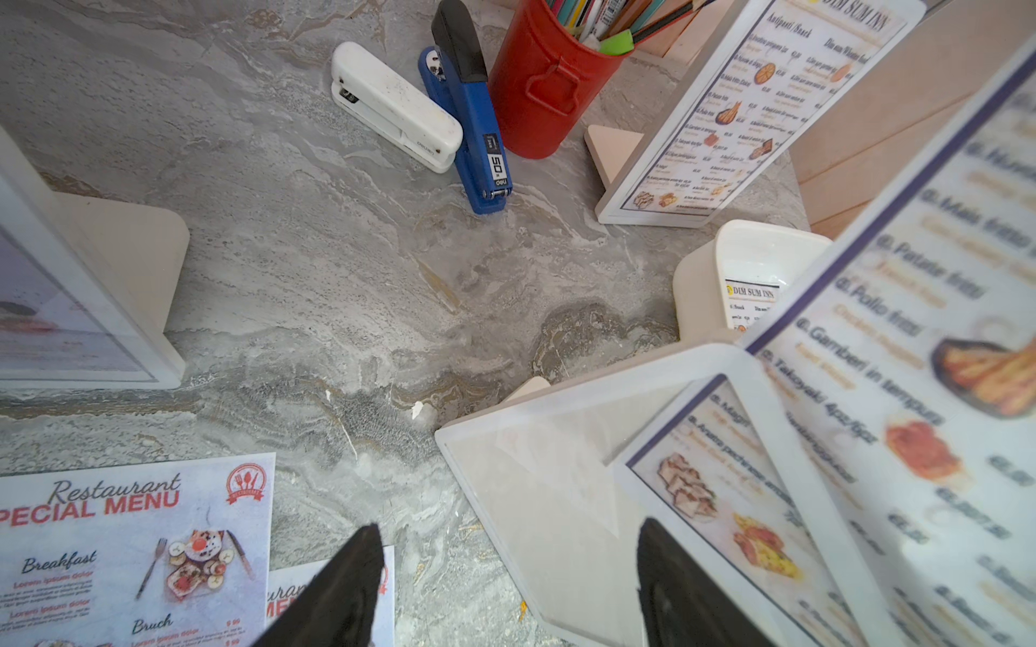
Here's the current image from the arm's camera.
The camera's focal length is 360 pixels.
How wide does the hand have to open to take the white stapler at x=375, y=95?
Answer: approx. 44 mm
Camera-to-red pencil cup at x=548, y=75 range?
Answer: approx. 268 mm
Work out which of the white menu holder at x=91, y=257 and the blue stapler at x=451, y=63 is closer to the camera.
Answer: the white menu holder
